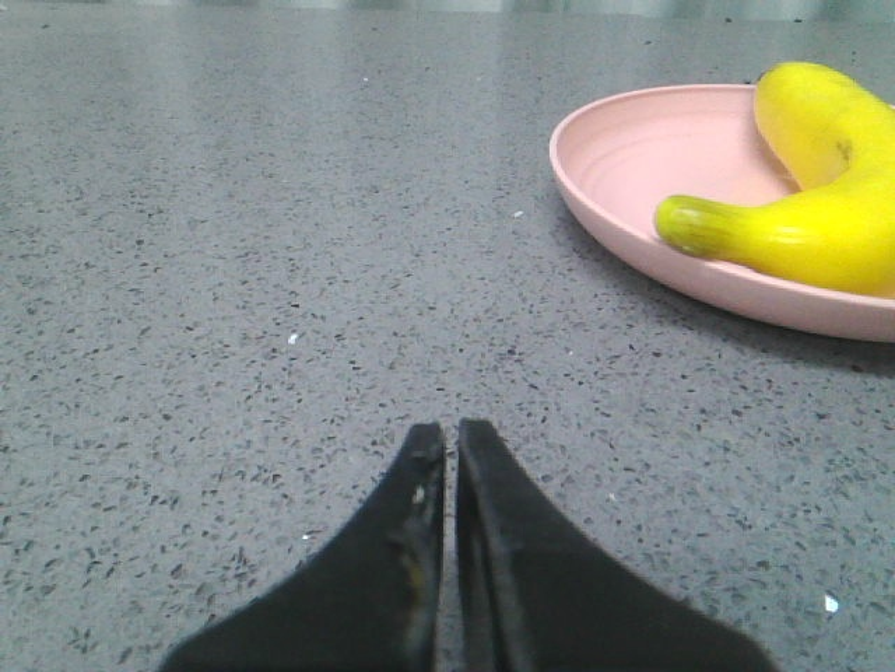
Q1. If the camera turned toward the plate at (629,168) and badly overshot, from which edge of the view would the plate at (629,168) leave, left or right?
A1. Left.

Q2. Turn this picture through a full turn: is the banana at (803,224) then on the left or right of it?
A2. Right.

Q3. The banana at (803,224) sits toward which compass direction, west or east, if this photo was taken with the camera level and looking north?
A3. East.

